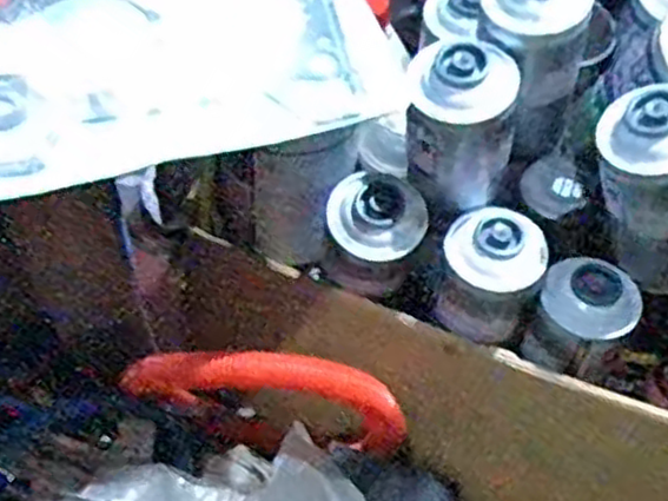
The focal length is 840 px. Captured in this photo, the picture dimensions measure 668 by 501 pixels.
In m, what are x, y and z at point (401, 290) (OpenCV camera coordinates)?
(0.045, 0.028, 0.560)

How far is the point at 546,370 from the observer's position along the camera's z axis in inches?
21.55

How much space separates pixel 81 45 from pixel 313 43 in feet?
0.419

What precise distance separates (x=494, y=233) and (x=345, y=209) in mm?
92

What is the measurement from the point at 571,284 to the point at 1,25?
0.365 metres

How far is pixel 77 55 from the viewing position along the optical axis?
464 mm

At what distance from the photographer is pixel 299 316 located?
1.967ft

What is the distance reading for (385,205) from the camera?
0.529 metres

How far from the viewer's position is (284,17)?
0.467 m

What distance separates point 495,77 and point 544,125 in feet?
0.215

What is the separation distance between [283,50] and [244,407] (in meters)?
0.277

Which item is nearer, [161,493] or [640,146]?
[640,146]

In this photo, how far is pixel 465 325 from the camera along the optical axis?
55.5 centimetres

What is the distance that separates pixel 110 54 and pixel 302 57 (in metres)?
0.104

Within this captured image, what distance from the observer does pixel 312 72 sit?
441 millimetres

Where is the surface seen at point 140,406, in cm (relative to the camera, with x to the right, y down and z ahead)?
(-13.2, 10.7, 56.8)

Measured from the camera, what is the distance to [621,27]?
59.1 centimetres

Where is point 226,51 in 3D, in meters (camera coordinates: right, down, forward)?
(-0.057, -0.104, 0.454)

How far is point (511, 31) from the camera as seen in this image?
48.9cm

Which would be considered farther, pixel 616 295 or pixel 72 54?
pixel 616 295
